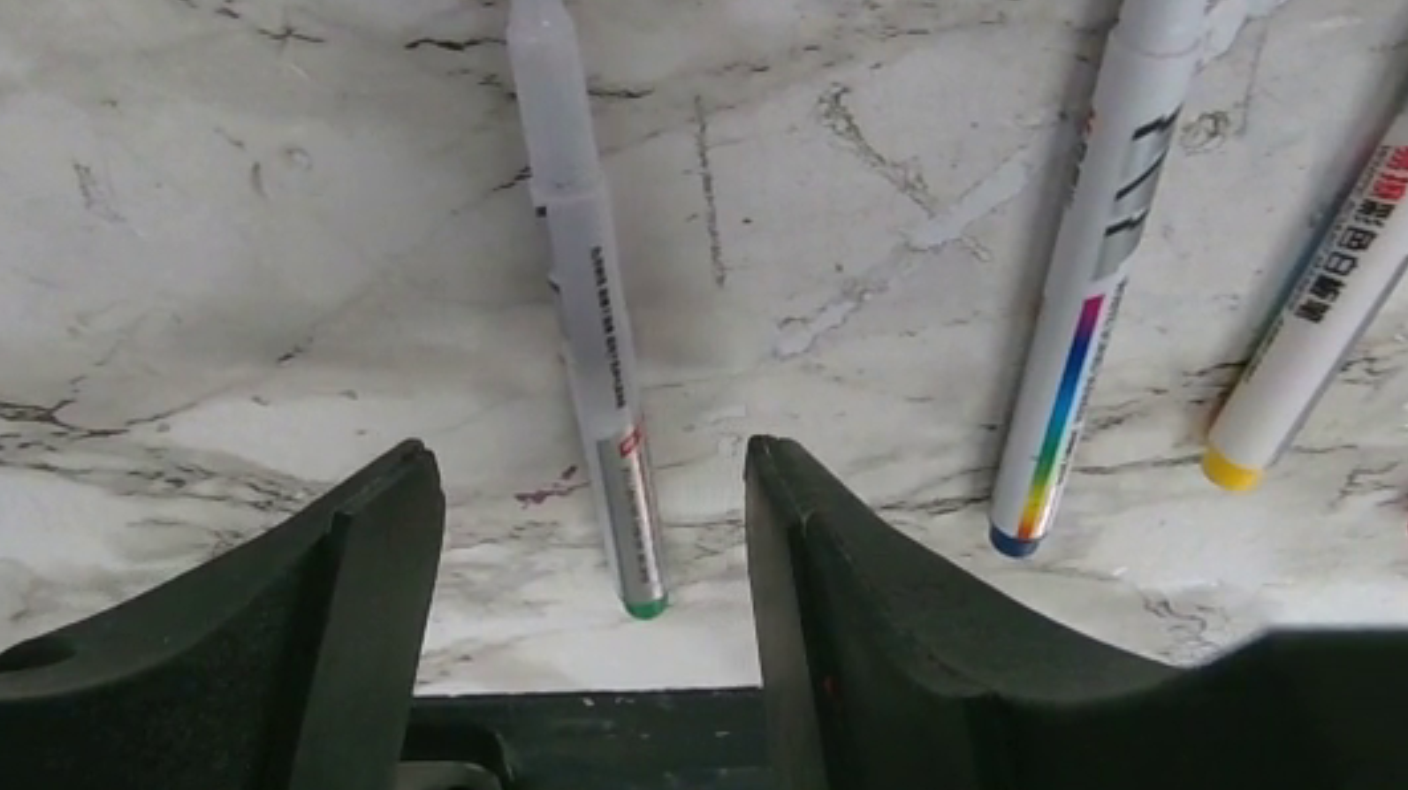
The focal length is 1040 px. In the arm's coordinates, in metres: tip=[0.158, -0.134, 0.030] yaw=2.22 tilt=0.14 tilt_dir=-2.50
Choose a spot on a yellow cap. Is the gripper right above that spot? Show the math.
Yellow cap: at (1229, 475)
Spot straight below the gripper: (592, 411)
Error right in the image ~ 0.104 m
Error up in the image ~ -0.019 m
Image right, in the arm's axes = (cos(yaw), sin(yaw)) = (cos(2.22), sin(2.22)) = (-0.605, 0.797)
Image up, in the arm's axes = (-sin(yaw), cos(yaw)) = (-0.797, -0.605)
Move = error right * image right + error up * image up = 0.104 * (-0.605, 0.797) + (-0.019) * (-0.797, -0.605) = (-0.048, 0.094) m
New position = tip + move = (0.158, -0.134) + (-0.048, 0.094) = (0.110, -0.040) m
Distance to move = sqrt((-0.048)**2 + 0.094**2) = 0.106 m
Lined up (within 0.02 m)? 0.106 >= 0.02, so no
